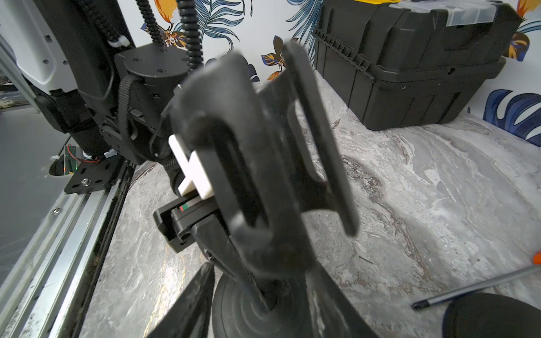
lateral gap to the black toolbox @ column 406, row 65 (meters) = right 0.230
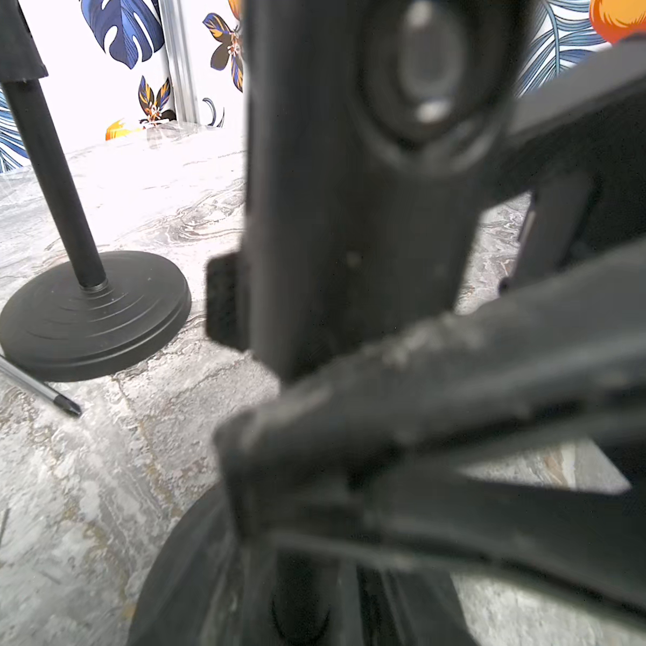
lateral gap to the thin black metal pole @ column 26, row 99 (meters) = left 0.128
